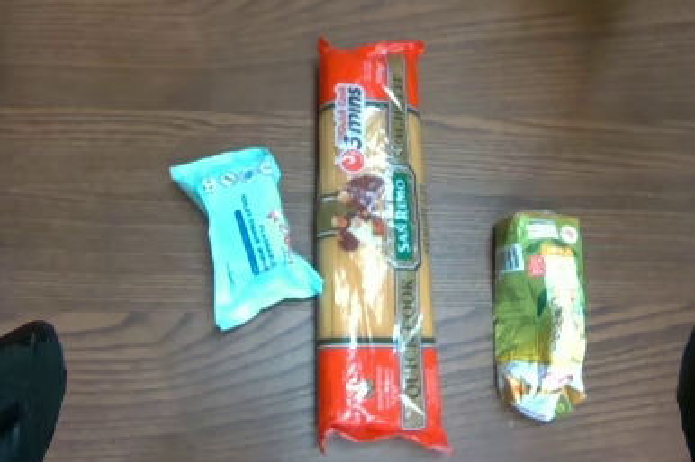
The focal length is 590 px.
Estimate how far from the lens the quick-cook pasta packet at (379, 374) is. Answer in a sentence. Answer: In this image, the depth of the quick-cook pasta packet at (379, 374) is roughly 15.2 inches.
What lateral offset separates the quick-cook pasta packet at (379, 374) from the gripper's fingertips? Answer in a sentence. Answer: In the left-right direction, the quick-cook pasta packet at (379, 374) is displaced from the claw by 0.5 inches right.
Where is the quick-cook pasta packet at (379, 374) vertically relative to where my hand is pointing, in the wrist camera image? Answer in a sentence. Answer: In gripper coordinates, the vertical delta from the gripper's pointing axis to the quick-cook pasta packet at (379, 374) is 9.1 inches down.
